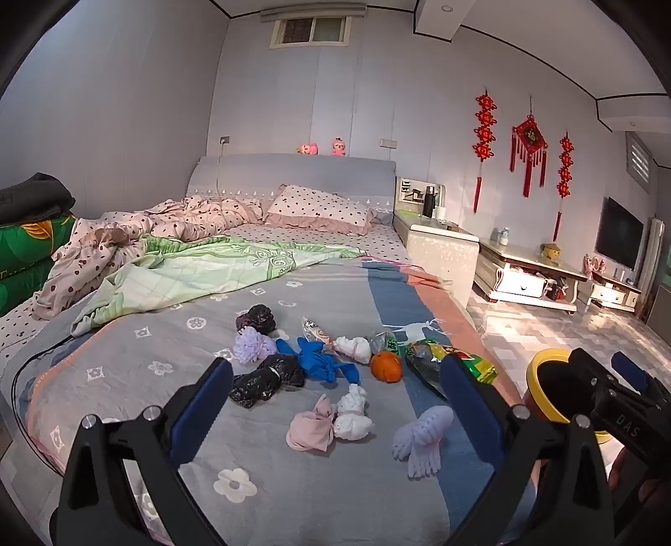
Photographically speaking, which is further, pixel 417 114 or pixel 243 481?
pixel 417 114

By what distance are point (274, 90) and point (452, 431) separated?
2954mm

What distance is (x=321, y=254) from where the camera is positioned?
3.116 ft

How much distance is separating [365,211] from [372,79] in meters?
1.502

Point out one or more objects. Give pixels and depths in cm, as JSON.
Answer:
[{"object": "bed", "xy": [294, 483], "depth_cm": 21.5}]

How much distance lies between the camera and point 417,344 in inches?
15.74

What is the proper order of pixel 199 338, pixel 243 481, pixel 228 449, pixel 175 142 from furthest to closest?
pixel 175 142
pixel 199 338
pixel 228 449
pixel 243 481

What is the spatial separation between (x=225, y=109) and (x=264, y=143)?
0.684m

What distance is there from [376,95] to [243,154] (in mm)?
1453

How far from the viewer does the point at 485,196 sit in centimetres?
225.0

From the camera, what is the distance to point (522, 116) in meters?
1.802

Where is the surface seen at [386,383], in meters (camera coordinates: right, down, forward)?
(0.082, 0.155, 0.388)

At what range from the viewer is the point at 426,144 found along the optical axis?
2143mm

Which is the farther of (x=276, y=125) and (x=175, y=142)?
(x=276, y=125)

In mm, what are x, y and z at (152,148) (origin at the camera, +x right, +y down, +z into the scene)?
(-1533, -1158, 1530)

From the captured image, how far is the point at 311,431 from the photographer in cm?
25.1

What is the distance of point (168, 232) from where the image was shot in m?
1.097

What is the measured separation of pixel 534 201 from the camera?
7.089ft
